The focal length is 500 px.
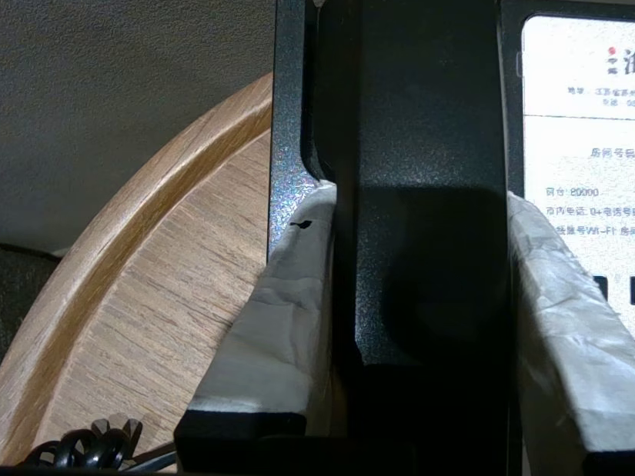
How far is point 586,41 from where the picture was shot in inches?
4.93

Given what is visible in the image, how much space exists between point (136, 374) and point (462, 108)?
0.476 feet

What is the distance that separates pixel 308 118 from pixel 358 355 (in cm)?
6.5

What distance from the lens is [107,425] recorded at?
0.584 feet

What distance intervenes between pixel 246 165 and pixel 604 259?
0.123m

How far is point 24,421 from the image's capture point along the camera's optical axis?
17.8cm

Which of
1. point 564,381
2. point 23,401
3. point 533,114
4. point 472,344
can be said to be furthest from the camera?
point 23,401

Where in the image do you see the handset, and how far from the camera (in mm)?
[416,138], 93 mm

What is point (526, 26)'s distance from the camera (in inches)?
4.92

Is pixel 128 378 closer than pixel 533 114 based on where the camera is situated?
No

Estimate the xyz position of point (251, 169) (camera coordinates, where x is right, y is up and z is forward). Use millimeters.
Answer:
(-23, 25, 187)

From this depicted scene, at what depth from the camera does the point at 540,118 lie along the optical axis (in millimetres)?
125

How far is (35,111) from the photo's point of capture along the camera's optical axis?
33.8cm

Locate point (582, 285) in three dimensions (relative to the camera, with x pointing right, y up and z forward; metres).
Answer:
(0.045, -0.008, 0.081)

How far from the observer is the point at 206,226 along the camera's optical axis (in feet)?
0.613

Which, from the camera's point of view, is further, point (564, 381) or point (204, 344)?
point (204, 344)

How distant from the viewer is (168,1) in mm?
274

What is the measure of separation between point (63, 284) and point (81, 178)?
12.55 inches
